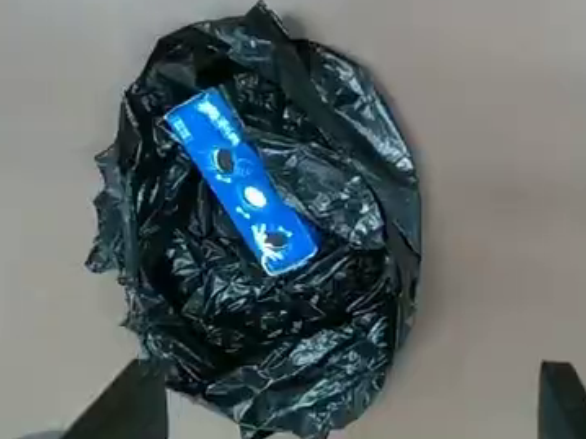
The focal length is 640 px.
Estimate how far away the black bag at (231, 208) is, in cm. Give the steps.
Real size: about 32.6 cm
Edge pixels: (117, 134), (410, 324)
Size in pixels = sqrt((410 - 117)^2 + (324 - 134)^2) = 349 px
Depth = focal length * real size / size in pixels = 640 * 32.6 / 349 = 59.8 cm
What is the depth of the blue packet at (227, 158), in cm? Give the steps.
Real size: about 18.0 cm
Edge pixels: (188, 100), (300, 267)
Size in pixels = sqrt((300 - 188)^2 + (267 - 100)^2) = 201 px
Depth = focal length * real size / size in pixels = 640 * 18.0 / 201 = 57.3 cm
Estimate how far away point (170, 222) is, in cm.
62.0
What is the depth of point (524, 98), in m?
0.608
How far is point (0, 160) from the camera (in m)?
0.628
